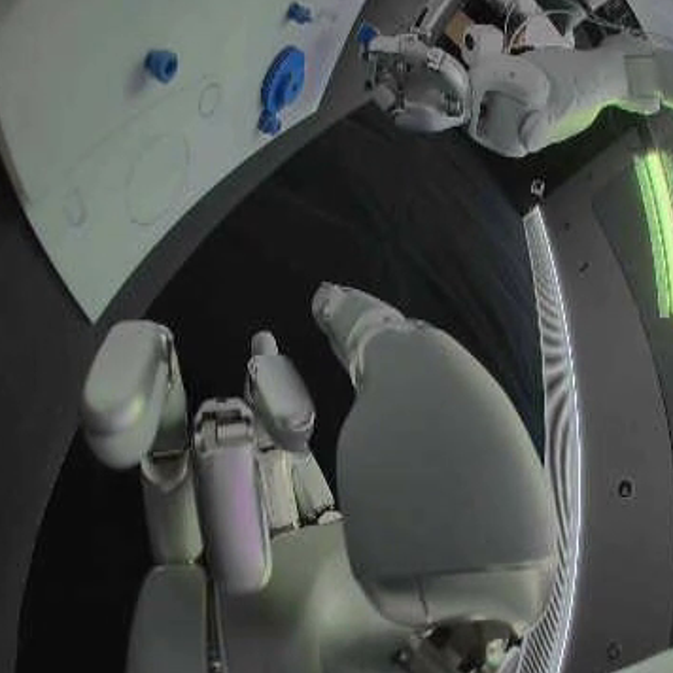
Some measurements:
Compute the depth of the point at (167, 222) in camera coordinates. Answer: The depth is 19.7 cm.
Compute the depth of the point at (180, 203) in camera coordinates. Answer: The depth is 20.2 cm.
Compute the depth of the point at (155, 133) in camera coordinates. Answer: The depth is 12.7 cm.
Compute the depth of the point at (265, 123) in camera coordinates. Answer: The depth is 24.2 cm.
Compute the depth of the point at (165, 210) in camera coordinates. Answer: The depth is 18.7 cm.
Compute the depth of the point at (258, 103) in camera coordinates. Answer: The depth is 21.7 cm.
